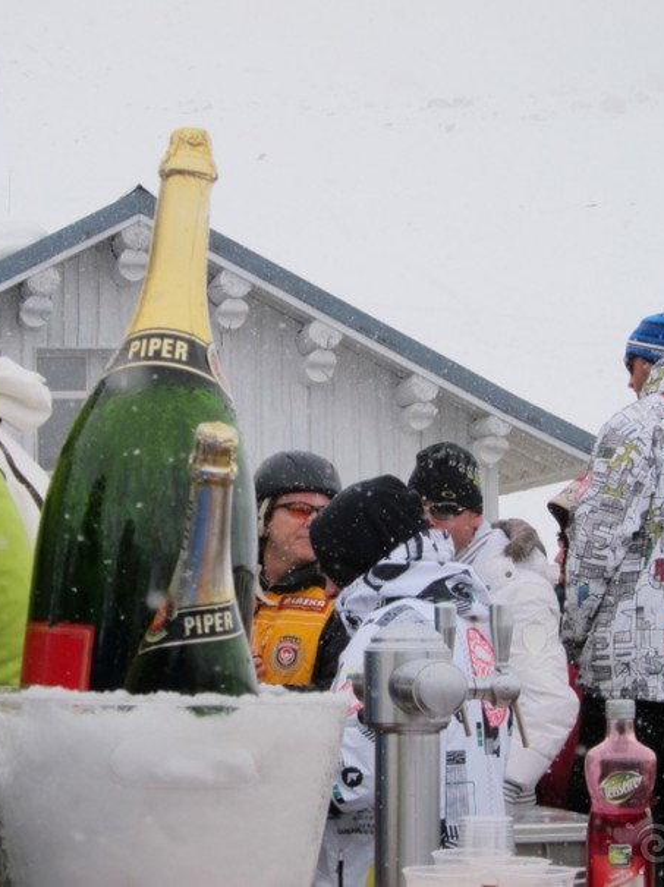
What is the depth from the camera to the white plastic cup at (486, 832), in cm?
177.6
